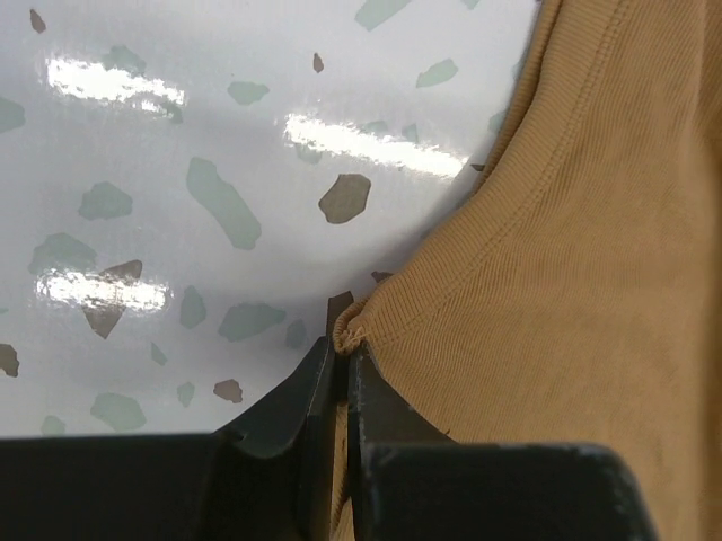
Prompt: please estimate depth for point (334, 145)
Use metres. Just the number.
Response: 0.141

Prompt: How far away does point (223, 334) sit from the point where this was shot? Use metres. Just the number.
Response: 0.149

Prompt: How far back from the lens is point (311, 521)? Use metres. Just the number.
Response: 0.062

